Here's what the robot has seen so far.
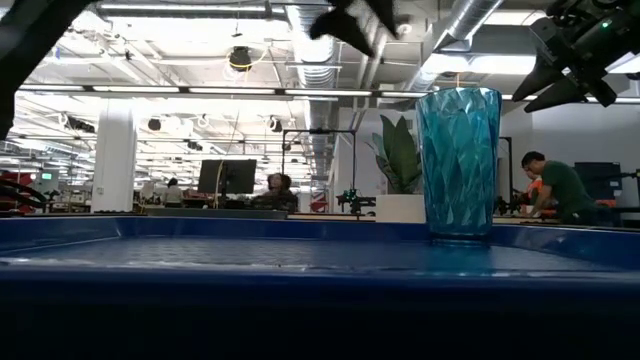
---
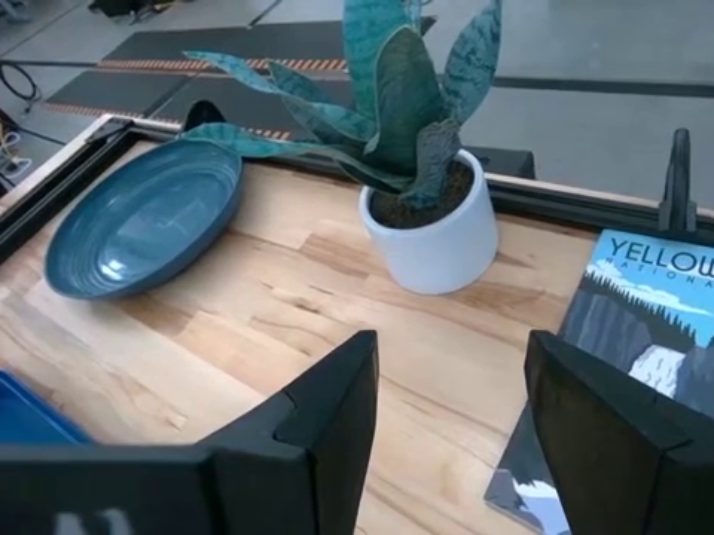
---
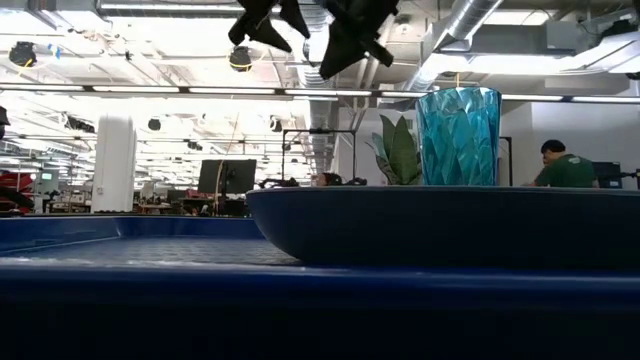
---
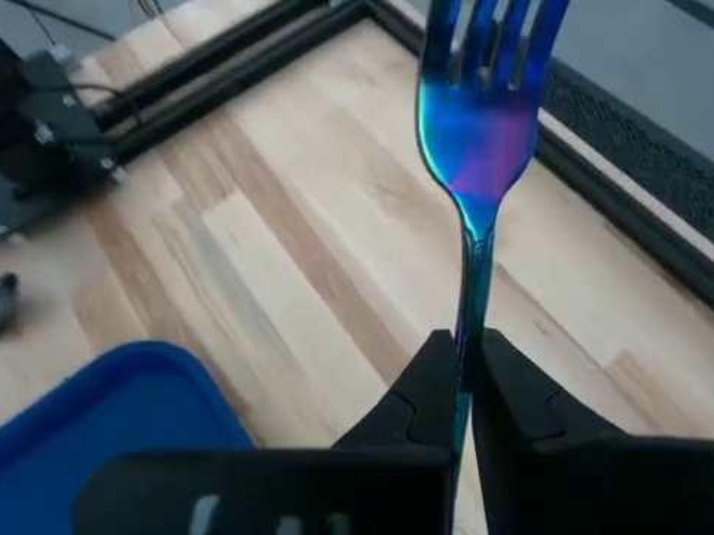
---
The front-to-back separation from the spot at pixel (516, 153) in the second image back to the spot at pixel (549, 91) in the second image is 110.1 centimeters.
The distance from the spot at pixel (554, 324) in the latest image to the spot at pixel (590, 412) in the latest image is 32.4 centimeters.
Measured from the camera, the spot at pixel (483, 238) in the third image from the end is 36.6 centimeters away.
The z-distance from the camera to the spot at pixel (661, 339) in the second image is 29.6 centimeters.
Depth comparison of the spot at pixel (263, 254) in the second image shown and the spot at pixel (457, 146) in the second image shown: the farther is the spot at pixel (263, 254) in the second image shown.
